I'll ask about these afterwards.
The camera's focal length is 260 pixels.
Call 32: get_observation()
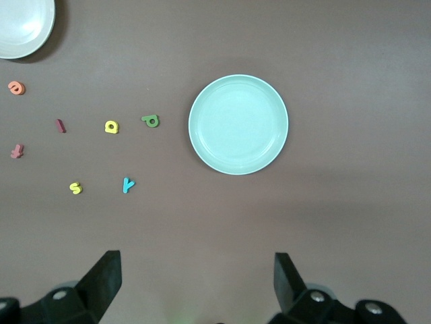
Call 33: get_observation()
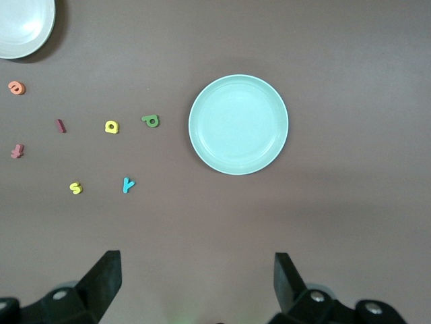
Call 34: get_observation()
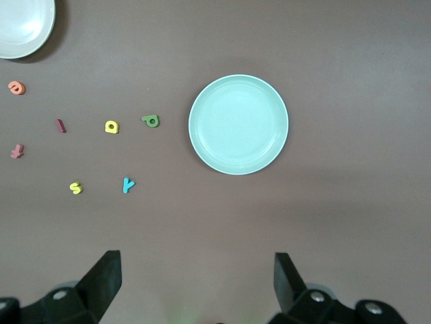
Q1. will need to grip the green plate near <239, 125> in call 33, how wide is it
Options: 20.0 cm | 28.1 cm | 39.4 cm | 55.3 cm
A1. 20.0 cm

